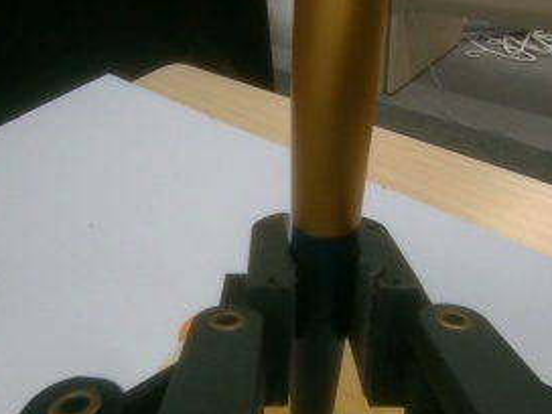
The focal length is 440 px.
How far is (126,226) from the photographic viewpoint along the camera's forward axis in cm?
33.7

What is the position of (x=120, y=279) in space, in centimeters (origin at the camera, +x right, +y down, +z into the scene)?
(-10.6, 4.9, 29.7)

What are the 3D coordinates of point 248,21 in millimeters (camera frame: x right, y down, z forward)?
(-84, -564, 1357)

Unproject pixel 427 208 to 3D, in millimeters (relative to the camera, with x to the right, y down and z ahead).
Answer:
(110, 1, 321)

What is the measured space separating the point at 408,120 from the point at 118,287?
149.4 cm

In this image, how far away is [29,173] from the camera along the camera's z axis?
1.322ft

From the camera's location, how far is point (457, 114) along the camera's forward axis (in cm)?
161.7

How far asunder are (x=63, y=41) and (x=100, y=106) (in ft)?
1.55

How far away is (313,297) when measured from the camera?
87 mm

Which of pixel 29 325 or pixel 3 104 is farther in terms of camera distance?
pixel 3 104

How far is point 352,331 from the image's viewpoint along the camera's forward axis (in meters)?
0.09

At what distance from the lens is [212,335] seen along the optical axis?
65 mm

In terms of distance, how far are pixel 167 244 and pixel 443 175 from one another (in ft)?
0.77

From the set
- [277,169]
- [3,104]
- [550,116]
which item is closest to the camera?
[277,169]

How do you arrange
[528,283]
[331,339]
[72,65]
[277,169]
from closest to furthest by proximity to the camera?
[331,339]
[528,283]
[277,169]
[72,65]

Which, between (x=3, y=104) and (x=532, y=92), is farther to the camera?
(x=532, y=92)

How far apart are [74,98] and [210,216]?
0.28 m

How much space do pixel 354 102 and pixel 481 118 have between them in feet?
5.58

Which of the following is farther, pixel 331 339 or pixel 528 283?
pixel 528 283

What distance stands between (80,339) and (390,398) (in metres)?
0.24

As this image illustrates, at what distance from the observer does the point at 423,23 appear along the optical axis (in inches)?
65.70

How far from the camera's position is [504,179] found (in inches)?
14.35

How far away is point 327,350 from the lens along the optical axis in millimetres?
91
